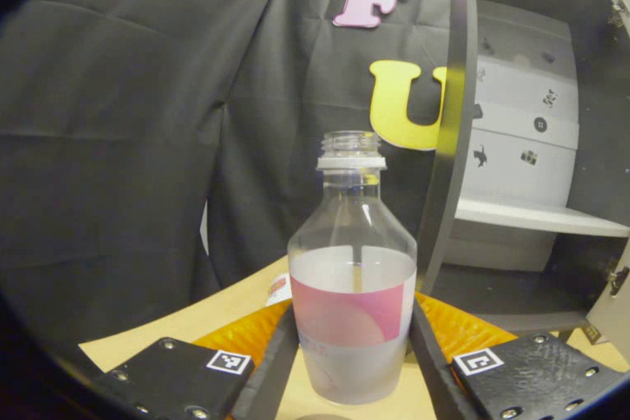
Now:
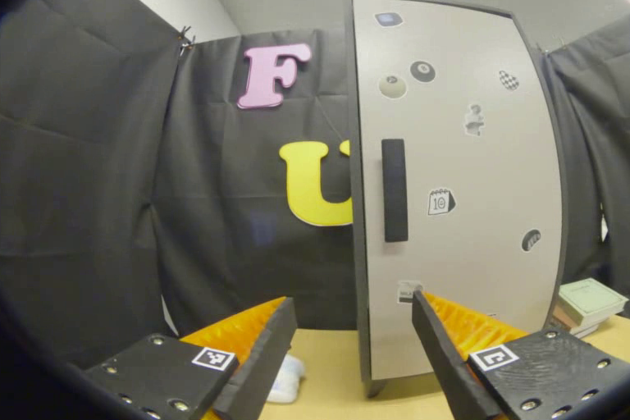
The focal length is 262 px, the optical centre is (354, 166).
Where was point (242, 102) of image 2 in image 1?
[338, 20]
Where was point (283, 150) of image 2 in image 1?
[374, 66]
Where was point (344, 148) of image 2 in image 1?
[438, 74]
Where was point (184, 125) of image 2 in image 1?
[274, 33]
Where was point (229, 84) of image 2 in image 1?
[326, 4]
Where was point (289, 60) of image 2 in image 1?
out of view
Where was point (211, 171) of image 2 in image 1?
[295, 77]
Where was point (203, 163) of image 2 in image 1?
[288, 70]
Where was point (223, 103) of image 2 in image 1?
[318, 20]
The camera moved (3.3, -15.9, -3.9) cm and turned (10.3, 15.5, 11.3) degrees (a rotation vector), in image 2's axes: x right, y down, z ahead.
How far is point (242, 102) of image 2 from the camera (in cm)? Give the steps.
In image 1: (338, 20)
Lens distortion: too large to triangulate
Estimated depth ≈ 97.2 cm
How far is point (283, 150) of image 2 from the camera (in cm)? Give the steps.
In image 1: (374, 66)
Lens distortion: too large to triangulate
Estimated depth ≈ 93.4 cm
